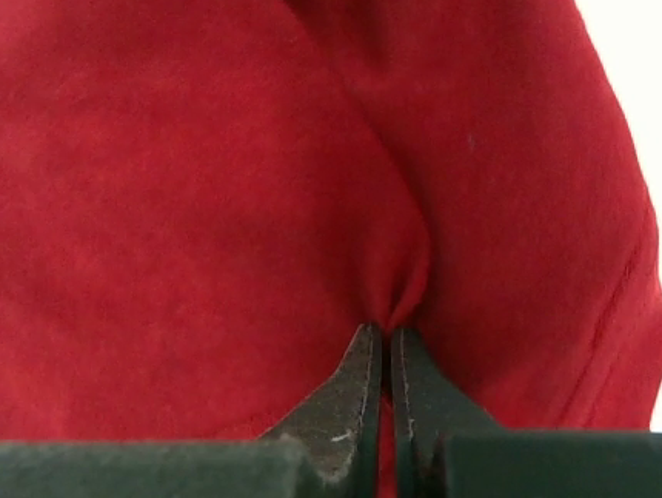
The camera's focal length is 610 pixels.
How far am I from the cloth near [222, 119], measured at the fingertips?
approximately 2.5 in
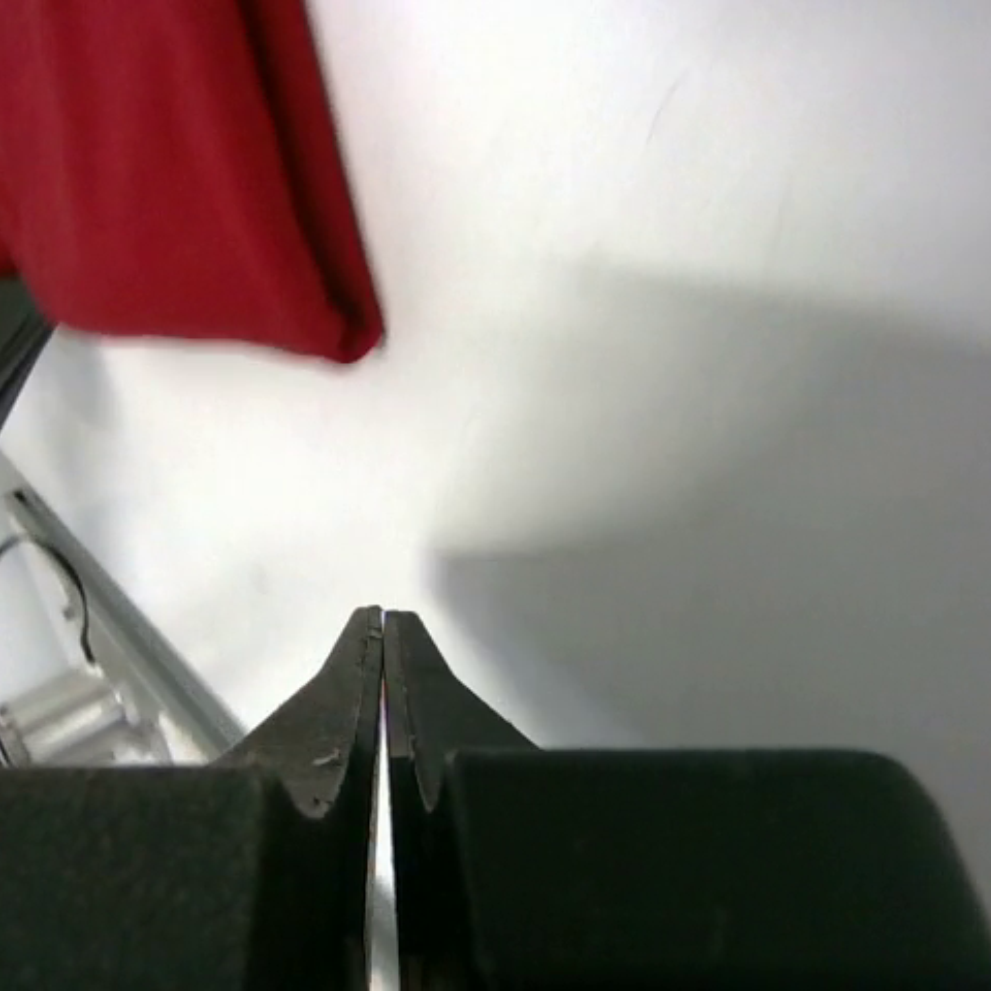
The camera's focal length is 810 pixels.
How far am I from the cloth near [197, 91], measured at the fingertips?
approximately 3.8 in
